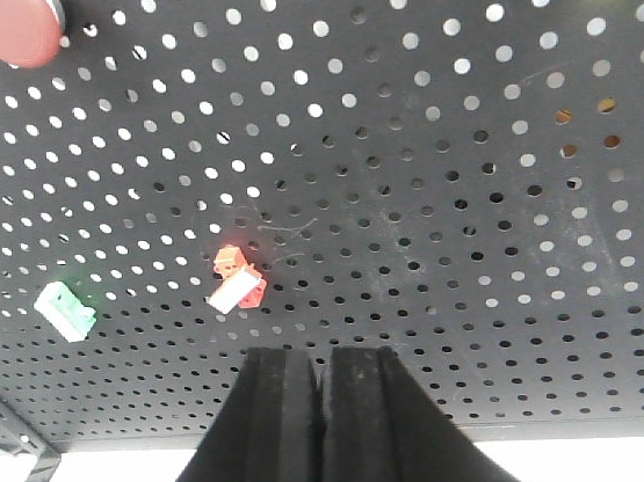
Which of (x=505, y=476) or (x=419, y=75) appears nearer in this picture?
(x=505, y=476)

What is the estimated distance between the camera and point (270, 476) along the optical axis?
0.072 m

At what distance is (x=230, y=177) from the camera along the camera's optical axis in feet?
0.947

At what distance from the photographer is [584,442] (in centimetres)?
34.9

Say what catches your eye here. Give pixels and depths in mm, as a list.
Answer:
- red switch [237,282]: 312 mm

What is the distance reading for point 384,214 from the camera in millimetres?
282

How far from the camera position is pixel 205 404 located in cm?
43.3

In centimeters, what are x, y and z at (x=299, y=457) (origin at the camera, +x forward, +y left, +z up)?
(7.6, 0.3, -2.8)

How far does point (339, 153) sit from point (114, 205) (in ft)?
0.446

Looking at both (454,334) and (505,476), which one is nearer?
(505,476)

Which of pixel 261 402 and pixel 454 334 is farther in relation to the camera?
pixel 454 334

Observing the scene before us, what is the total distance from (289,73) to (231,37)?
0.028 m

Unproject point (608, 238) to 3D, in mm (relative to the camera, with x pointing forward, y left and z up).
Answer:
(256, -126, 1)

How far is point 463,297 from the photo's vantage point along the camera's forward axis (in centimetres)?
30.4

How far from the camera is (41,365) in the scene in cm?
45.4

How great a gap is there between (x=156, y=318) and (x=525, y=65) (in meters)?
0.270

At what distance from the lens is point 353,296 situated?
1.058ft

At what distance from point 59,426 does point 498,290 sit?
0.410 m
